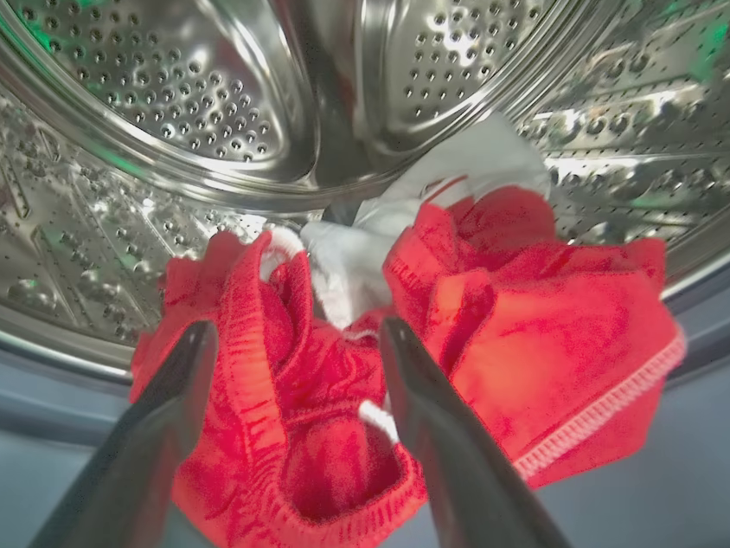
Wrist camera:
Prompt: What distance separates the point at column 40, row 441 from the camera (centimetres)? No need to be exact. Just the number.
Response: 14

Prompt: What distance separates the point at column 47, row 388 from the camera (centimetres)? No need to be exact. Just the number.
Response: 15

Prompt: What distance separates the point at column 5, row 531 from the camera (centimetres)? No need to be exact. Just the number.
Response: 11

